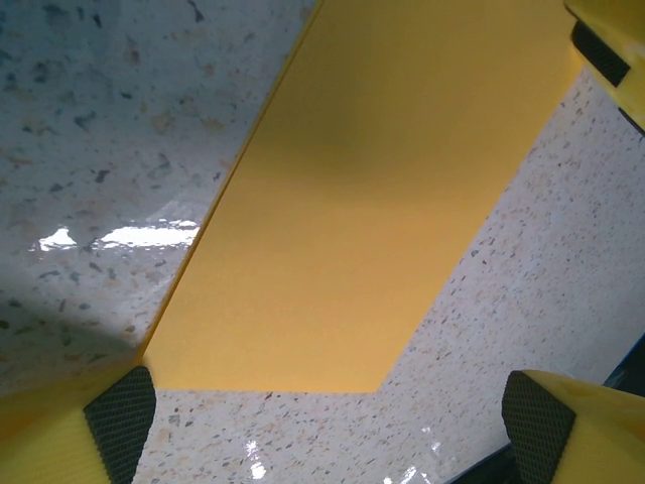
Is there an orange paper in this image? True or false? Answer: true
